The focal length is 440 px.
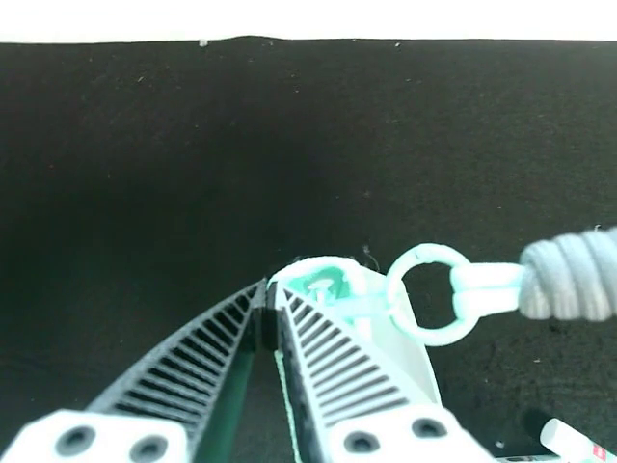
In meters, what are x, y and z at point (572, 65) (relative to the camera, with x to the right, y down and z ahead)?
(0.211, -0.124, 0.339)

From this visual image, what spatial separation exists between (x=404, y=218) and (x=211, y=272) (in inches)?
5.73

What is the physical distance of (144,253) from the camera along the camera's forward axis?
321mm

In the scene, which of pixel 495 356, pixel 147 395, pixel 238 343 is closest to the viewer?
pixel 147 395

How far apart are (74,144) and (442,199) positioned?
282 mm

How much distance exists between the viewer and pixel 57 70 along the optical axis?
35.1 cm

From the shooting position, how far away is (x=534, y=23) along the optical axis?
34.4cm

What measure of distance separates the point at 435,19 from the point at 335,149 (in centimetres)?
13.2

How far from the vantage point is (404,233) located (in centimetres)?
31.8

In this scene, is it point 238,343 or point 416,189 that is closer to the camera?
point 238,343

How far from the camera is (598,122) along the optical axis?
1.081ft

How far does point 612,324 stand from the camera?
302mm

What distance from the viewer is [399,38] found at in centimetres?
34.6

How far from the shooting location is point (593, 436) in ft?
0.948

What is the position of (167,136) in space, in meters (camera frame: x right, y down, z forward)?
(-0.101, -0.069, 0.338)

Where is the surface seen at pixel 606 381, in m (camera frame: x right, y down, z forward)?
(0.209, 0.105, 0.296)

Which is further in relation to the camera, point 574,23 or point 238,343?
point 574,23

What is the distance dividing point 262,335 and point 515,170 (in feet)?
0.885

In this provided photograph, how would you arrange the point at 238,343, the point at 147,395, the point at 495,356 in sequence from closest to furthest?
the point at 147,395
the point at 238,343
the point at 495,356

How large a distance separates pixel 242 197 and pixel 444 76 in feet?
0.595

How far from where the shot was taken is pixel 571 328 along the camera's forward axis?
30.3 centimetres

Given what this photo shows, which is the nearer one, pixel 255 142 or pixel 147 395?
pixel 147 395

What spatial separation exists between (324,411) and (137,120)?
1.024 ft
